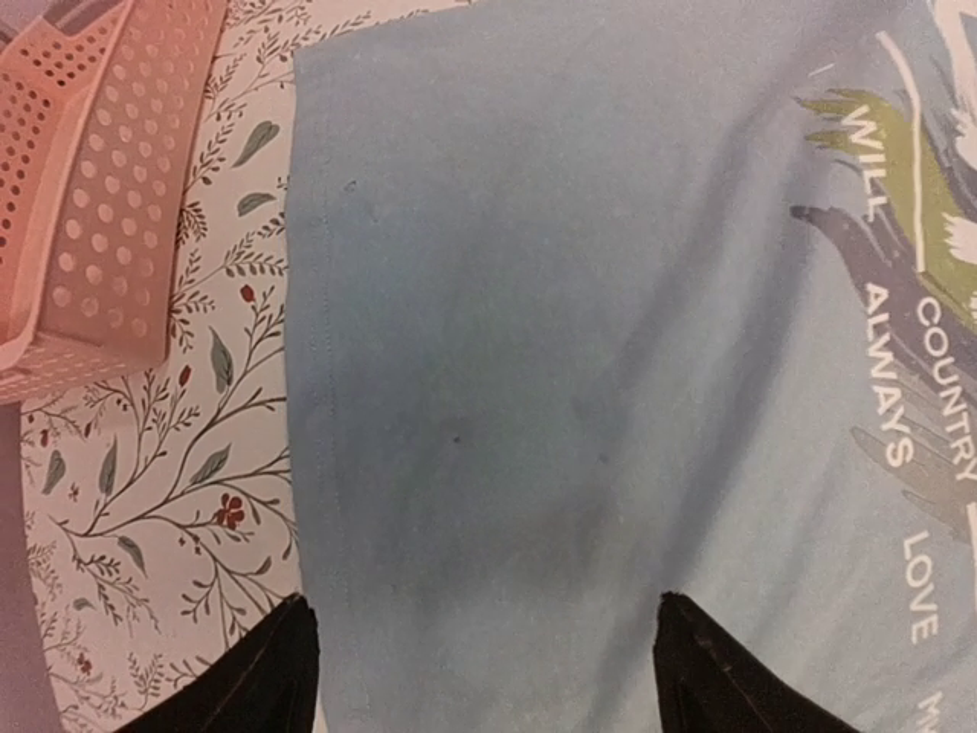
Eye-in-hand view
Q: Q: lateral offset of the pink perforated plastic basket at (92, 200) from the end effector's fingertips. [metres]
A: 0.169 to the left
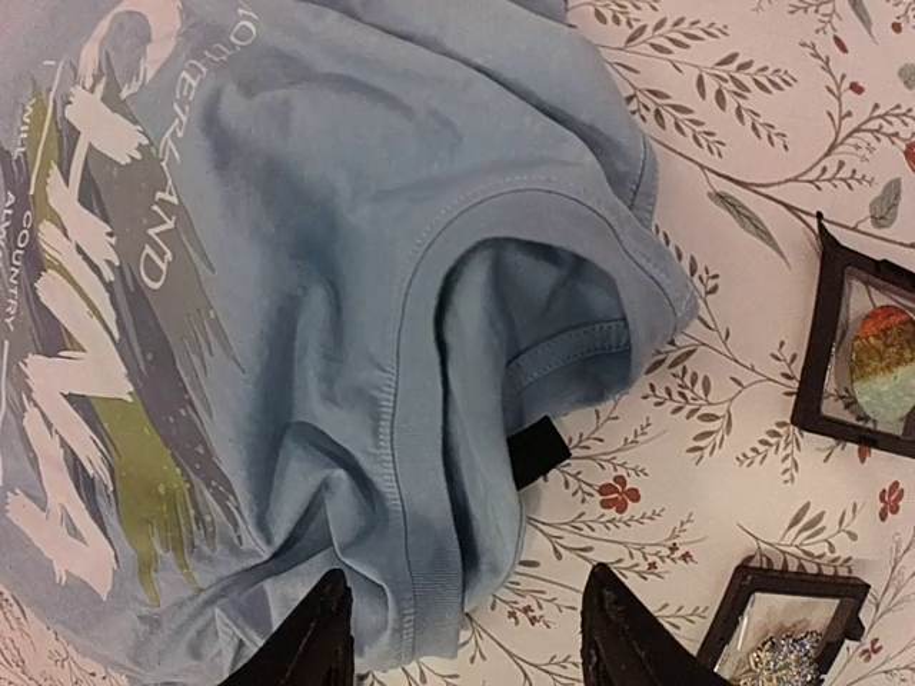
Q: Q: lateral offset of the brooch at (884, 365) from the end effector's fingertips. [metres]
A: 0.153 to the right
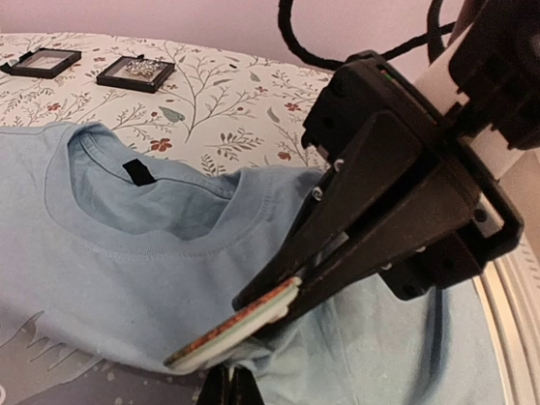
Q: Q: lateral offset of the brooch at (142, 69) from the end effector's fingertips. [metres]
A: 0.096 to the left
